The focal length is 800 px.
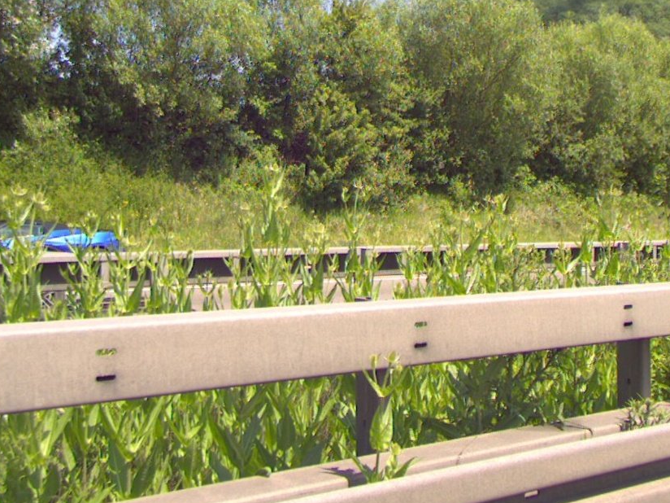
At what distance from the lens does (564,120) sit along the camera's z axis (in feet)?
134

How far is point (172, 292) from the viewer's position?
159 inches

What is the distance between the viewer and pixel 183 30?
98.9ft

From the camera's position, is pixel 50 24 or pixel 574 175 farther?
pixel 574 175

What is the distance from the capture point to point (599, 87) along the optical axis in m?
40.2

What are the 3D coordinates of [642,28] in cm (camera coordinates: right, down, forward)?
(1636, -1151, 4397)

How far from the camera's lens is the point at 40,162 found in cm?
2372

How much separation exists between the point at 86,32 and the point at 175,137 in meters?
5.08

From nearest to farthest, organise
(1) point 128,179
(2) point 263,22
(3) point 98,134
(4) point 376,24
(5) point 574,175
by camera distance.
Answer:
(1) point 128,179
(3) point 98,134
(2) point 263,22
(4) point 376,24
(5) point 574,175

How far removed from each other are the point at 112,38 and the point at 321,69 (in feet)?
29.6

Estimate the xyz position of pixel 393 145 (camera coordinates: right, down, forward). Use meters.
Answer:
(2.26, -3.99, 31.50)

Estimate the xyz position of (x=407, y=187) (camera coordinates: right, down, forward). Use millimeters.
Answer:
(2938, -2536, 33324)

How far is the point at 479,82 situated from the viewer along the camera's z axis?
35158 mm

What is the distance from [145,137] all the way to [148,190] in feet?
12.5

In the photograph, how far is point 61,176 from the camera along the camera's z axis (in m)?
23.8

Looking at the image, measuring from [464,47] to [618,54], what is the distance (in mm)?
12504

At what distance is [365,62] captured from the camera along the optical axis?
31.7 metres

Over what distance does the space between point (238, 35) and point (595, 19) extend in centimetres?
2212

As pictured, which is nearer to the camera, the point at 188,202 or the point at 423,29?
the point at 188,202

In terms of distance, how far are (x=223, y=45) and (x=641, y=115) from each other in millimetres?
24078

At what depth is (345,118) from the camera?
29223 mm

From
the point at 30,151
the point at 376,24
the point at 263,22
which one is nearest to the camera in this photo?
the point at 30,151

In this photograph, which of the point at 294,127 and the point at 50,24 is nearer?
the point at 50,24
